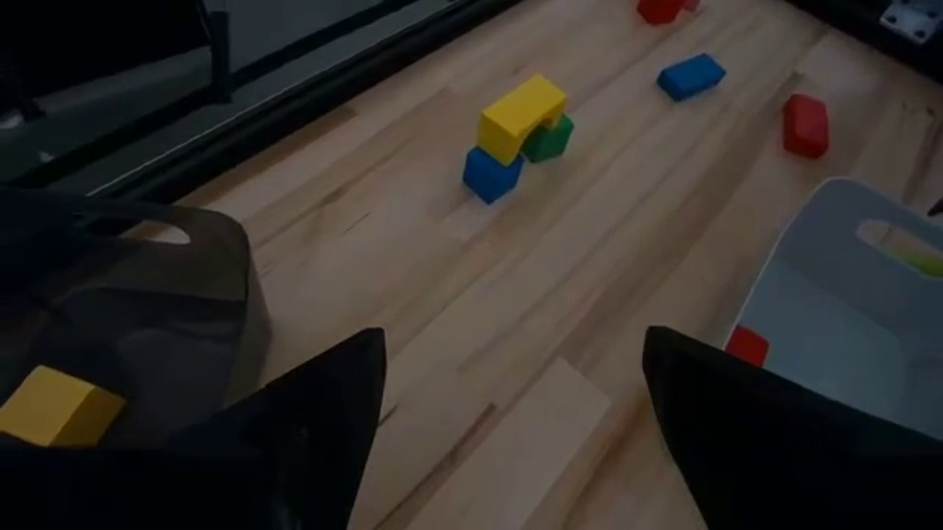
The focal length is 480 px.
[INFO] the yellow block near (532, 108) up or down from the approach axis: up
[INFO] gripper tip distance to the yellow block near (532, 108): 245 millimetres
